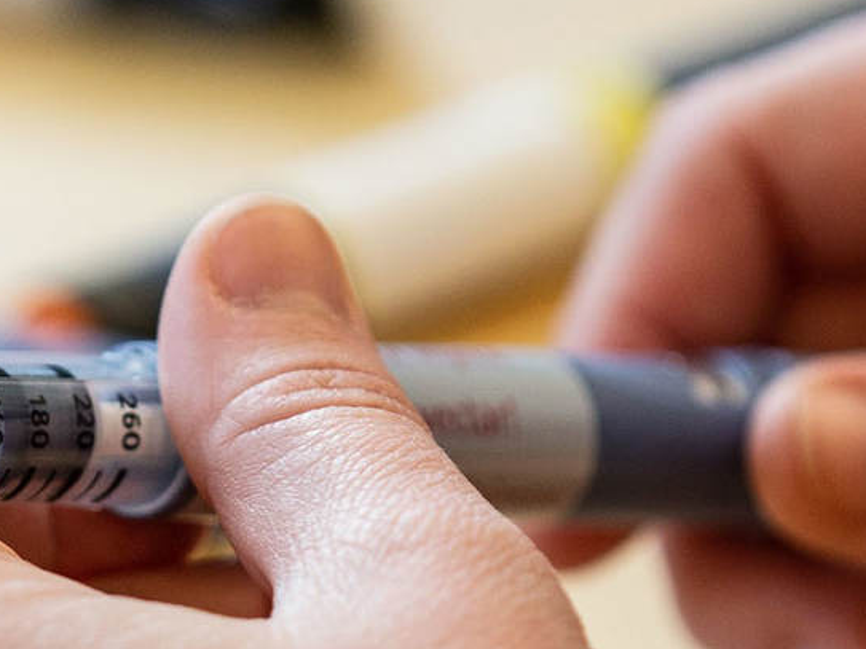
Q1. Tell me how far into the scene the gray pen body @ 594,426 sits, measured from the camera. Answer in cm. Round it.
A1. Its depth is about 34 cm.

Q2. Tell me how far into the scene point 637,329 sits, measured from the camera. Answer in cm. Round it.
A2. Its depth is about 42 cm.

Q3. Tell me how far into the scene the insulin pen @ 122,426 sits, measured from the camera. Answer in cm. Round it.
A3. Its depth is about 30 cm.

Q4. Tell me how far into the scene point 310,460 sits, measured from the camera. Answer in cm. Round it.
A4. Its depth is about 28 cm.

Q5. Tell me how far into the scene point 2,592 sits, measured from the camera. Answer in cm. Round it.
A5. Its depth is about 27 cm.

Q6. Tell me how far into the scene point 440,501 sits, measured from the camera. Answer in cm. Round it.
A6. Its depth is about 27 cm.

